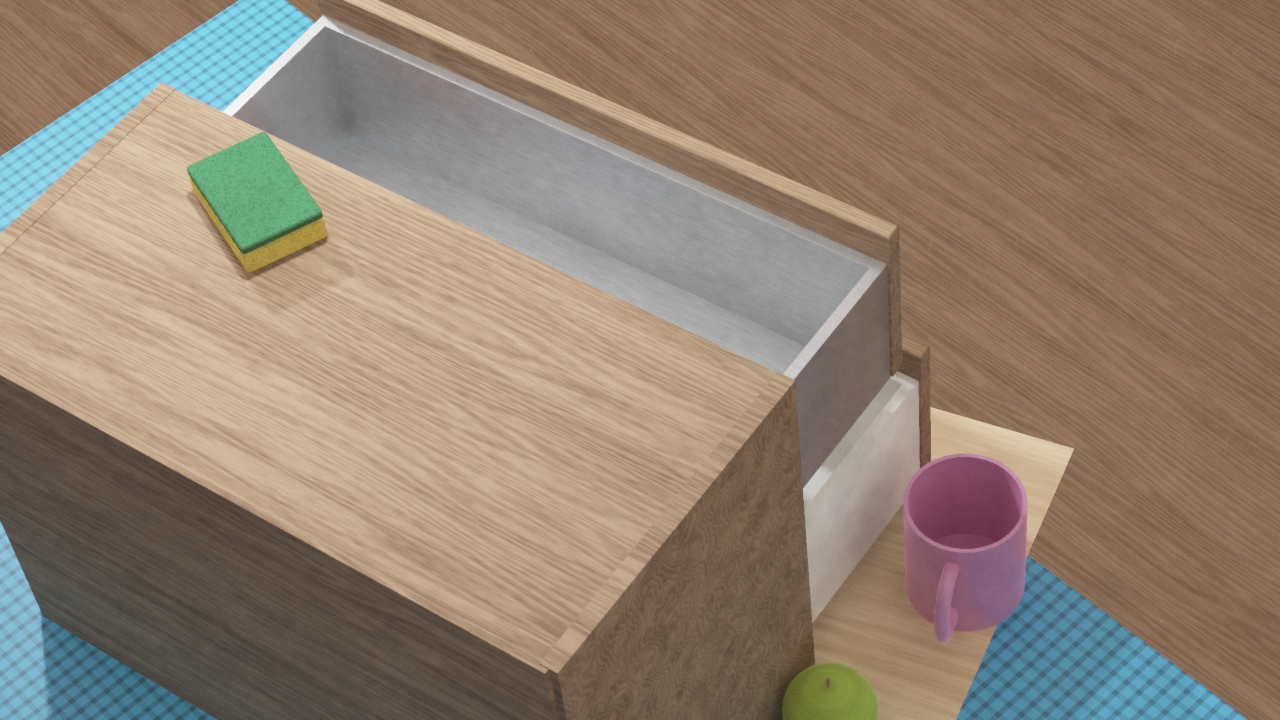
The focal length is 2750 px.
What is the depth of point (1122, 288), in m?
2.860
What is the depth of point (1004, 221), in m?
2.934
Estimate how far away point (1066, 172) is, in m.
2.971
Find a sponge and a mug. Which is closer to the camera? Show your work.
Sponge: at (257, 201), depth ≈ 172.1 cm
Mug: at (964, 519), depth ≈ 191.4 cm
Compare the depths: 172.1 < 191.4
Closer to the camera: sponge
